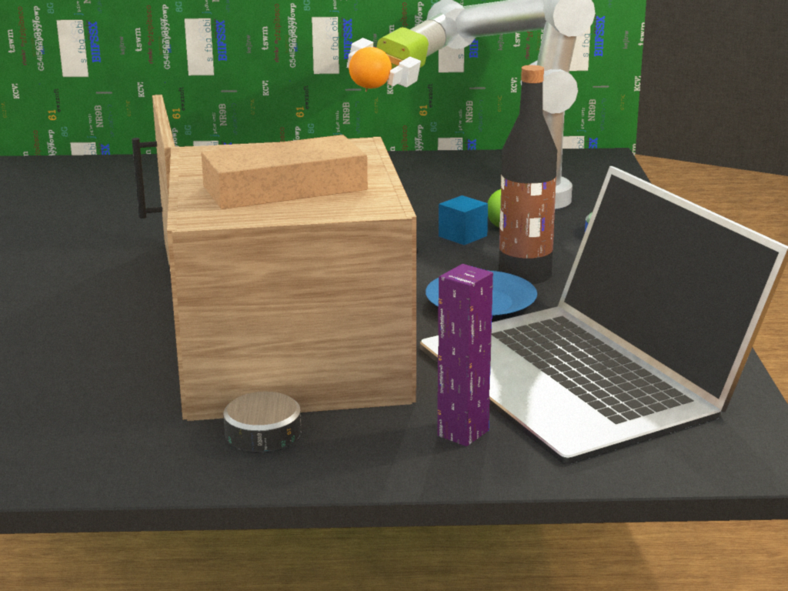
(1) Check: the laptop at (636, 325) nearer than 3.4 meters to camera?
Solution: Yep.
(2) Of the point at (462, 444) and the point at (786, 534), which lies nearer to the camera?
Solution: The point at (462, 444).
(3) What's the z-distance of the box at (284, 171) from the camera?
Solution: 1.5 meters.
(4) What's the range from the camera to the point at (297, 136)?
Solution: 2.4 meters.
(5) distance camera the can at (262, 422)
Solution: 1.4 meters.
